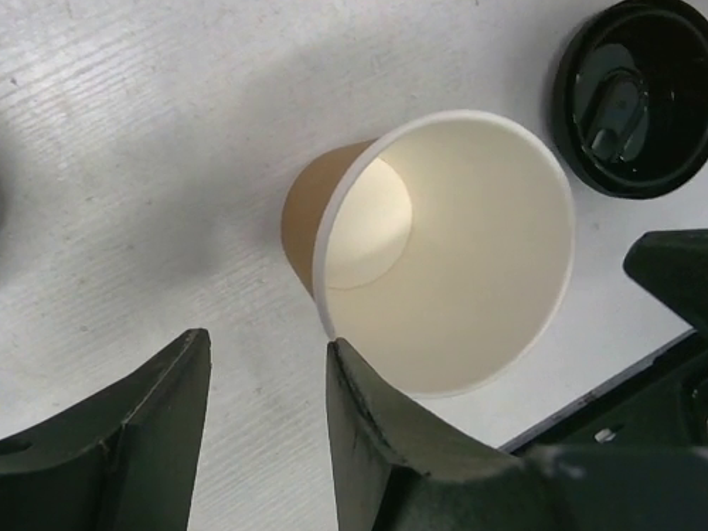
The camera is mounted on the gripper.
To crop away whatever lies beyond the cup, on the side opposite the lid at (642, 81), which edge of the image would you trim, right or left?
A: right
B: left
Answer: B: left
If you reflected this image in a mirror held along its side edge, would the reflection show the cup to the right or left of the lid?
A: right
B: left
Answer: A: right
